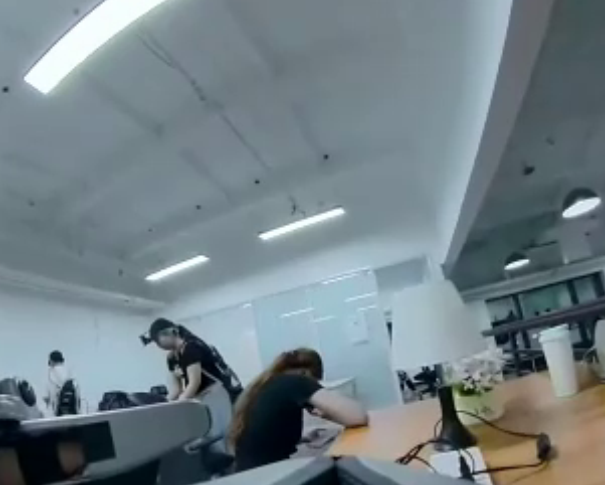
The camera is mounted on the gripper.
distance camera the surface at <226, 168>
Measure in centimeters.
About 404.7 cm.
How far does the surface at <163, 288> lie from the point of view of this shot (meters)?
About 5.836 m.
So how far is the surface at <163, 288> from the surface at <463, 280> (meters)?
About 6.036 m.
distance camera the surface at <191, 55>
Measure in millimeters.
About 2599 mm.
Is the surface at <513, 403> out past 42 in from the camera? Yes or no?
No.
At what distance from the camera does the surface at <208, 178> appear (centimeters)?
About 415.0 cm.
